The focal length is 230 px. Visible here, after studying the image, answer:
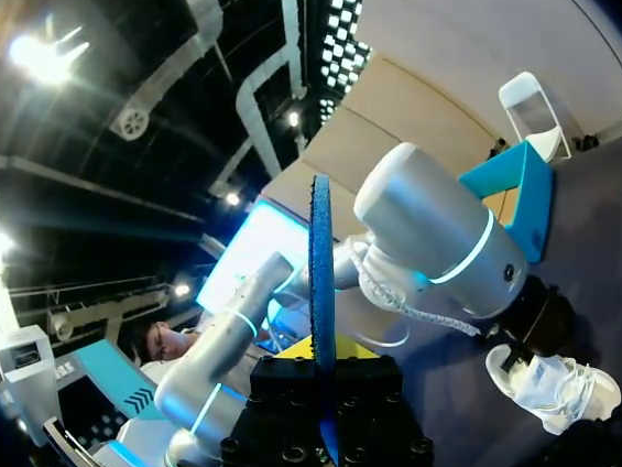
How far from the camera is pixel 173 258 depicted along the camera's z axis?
567.2cm

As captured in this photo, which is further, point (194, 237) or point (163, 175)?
point (194, 237)

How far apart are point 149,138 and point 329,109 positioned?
440.0 centimetres

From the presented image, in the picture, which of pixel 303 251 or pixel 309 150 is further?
pixel 309 150

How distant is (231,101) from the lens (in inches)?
170.47

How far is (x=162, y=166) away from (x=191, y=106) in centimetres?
133.6

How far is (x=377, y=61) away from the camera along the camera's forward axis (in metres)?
2.107

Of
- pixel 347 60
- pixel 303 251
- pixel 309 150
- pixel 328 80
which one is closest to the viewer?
pixel 303 251

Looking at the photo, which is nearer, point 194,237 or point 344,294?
point 344,294

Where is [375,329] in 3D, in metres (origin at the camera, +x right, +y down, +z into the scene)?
(0.596, 0.892, 1.961)

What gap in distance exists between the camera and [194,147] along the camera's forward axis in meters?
4.345

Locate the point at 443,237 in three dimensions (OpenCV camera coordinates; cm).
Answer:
(11.2, 0.2, 17.5)

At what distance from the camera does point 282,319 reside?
216.2cm

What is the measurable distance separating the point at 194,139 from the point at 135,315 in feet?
15.664

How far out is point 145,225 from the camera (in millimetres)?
4273

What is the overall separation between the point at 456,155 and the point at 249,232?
2378 millimetres

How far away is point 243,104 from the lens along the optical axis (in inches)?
176.47

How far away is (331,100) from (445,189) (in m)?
6.304

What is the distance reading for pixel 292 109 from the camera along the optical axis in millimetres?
5731

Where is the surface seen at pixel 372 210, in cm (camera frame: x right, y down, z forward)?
(5.3, -2.0, 19.5)

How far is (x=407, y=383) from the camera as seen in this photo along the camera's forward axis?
21.30 inches

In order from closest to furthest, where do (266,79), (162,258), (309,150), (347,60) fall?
1. (309,150)
2. (347,60)
3. (266,79)
4. (162,258)

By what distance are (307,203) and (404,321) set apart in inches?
57.89
